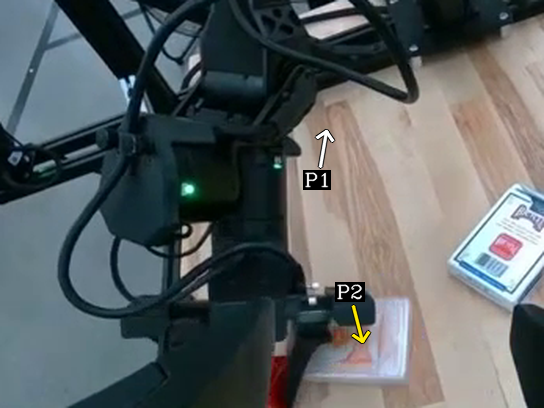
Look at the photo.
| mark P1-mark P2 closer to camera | mark P2 |
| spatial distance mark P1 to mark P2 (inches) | 10.8 |
